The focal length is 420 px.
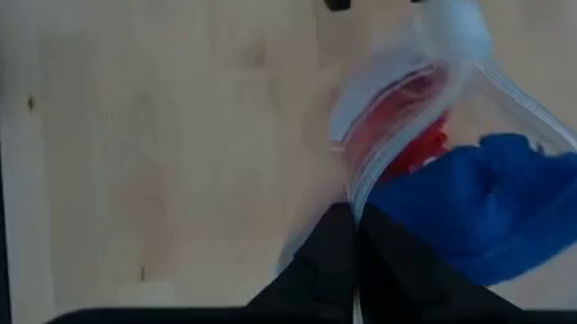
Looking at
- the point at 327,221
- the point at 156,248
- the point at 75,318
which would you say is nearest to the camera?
the point at 75,318

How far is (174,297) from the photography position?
12.40 inches

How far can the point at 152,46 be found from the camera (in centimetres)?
32.5

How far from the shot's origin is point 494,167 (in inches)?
4.02

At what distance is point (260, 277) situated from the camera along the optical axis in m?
0.316

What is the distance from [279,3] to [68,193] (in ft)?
0.707

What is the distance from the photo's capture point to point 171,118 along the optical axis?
1.058 ft

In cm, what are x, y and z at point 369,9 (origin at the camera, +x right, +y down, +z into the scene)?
(6.5, -12.2, 32.7)

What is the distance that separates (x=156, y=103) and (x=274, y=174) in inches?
4.13

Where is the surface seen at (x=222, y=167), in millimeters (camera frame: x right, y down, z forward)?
(-49, 4, 321)

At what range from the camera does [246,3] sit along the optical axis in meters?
0.327

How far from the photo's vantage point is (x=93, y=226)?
318mm

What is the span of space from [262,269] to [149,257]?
84 millimetres

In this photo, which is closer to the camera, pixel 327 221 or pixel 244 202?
pixel 327 221

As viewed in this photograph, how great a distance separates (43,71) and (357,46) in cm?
24.2

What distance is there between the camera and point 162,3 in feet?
1.072

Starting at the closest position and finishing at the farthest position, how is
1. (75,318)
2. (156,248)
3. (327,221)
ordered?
(75,318) → (327,221) → (156,248)

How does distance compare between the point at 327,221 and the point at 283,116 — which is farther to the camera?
the point at 283,116

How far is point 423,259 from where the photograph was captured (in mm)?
72

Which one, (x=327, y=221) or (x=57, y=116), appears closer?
(x=327, y=221)

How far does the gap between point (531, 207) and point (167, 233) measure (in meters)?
0.267

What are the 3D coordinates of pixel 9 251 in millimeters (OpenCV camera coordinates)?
(-203, 65, 317)

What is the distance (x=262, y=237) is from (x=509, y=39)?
25.3 centimetres
